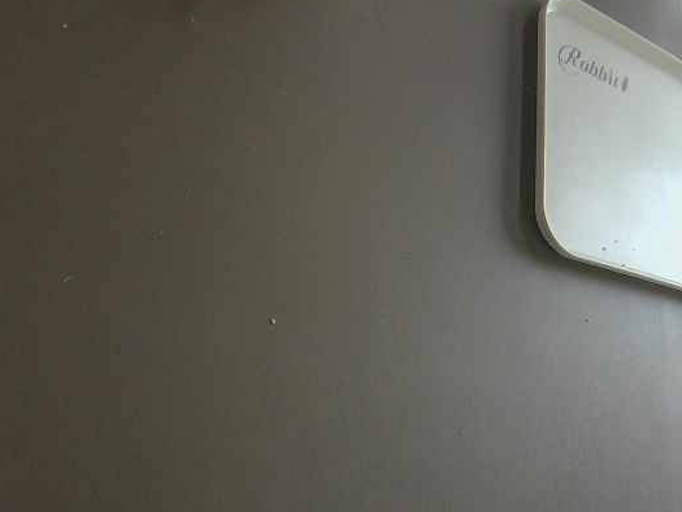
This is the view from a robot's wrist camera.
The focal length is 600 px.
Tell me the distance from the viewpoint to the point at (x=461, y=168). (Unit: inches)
Looks like 16.0 in.
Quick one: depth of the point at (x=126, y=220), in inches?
Approximately 11.6 in.
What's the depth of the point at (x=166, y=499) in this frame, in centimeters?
Somewhere near 28.0 cm.
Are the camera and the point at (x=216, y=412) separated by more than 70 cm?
no
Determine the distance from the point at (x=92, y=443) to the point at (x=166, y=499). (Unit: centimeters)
Roughly 4.2 cm in a straight line.
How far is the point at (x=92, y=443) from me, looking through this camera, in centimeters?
27.0 cm from the camera.
